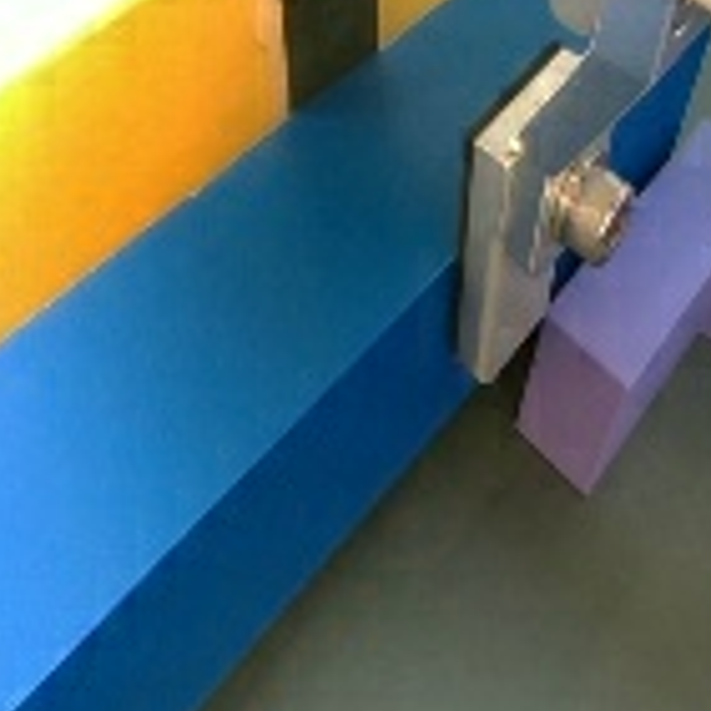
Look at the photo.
> For the log: distance between the surface at (173,627) and the surface at (531,491) (centimetres)? Answer in a sentence.
Measured in 3D, the distance from the surface at (173,627) to the surface at (531,491) is 9.1 cm.
> I'd like to know which is nearer the camera: the surface at (531,491) or the surface at (173,627). Answer in a sentence.
When the surface at (531,491) and the surface at (173,627) are compared by distance to the camera, the closer is the surface at (173,627).
> How much greater is the camera distance to the surface at (526,486) than to the surface at (345,330) (centimetres)? Answer in a sentence.
Relative to the camera, the surface at (526,486) is deeper than the surface at (345,330) by 5.6 cm.
> Compute the depth of the surface at (592,143) in camera coordinates. I need it in centimetres. Answer in a sentence.
Looking through the camera, the surface at (592,143) is about 11.4 cm away.
> What is the direct line distance between the surface at (703,516) and the surface at (577,148) (centimetres)? Answer in a sentence.
The straight-line distance between the surface at (703,516) and the surface at (577,148) is 8.6 cm.
> From this vantage point, how far off is the surface at (703,516) (centimetres)? Answer in a sentence.
The surface at (703,516) is at a depth of 16.8 cm.
